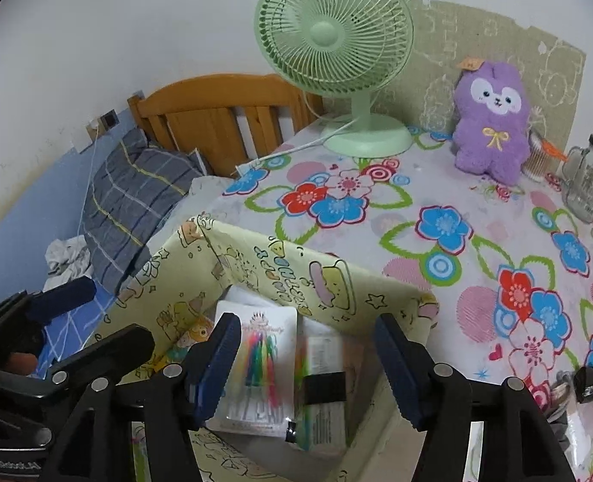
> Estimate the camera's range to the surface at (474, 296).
Roughly 21.8 cm.
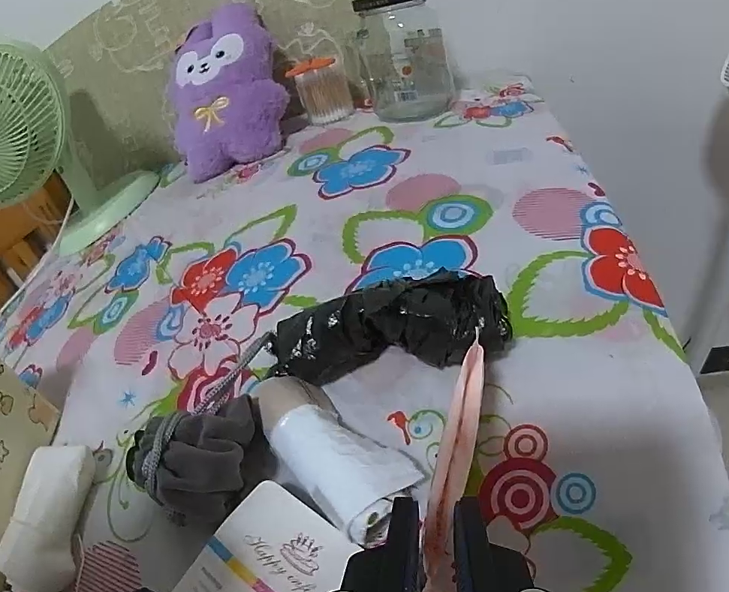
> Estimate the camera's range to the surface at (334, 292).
Roughly 26.9 cm.
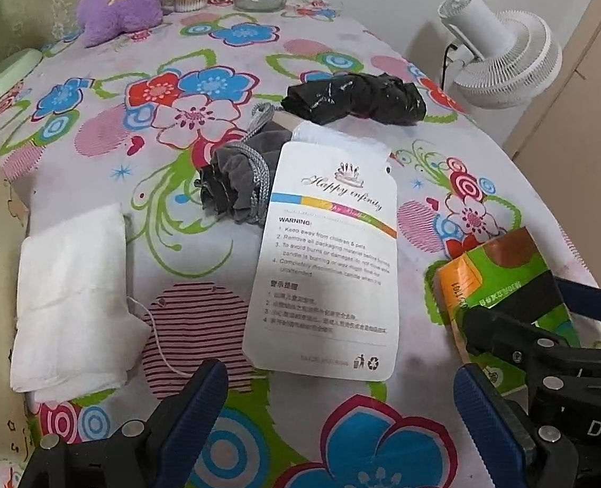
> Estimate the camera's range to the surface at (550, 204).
Roughly 92.0 cm.
